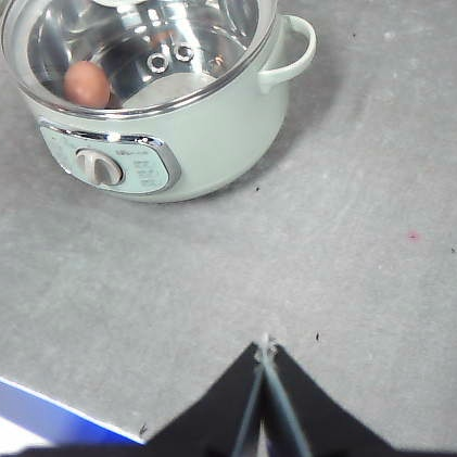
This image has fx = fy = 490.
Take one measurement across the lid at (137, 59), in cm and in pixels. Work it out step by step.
Real span ≈ 20.4 cm
Edge pixels: (7, 59), (251, 59)
Apparent span = 251 − 7 = 244 px
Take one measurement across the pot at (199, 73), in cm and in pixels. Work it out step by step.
Real span ≈ 22.2 cm
Edge pixels: (26, 100), (287, 100)
Apparent span = 287 − 26 = 261 px
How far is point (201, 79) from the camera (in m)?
0.53
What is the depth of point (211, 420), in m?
0.09
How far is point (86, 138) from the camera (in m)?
0.39
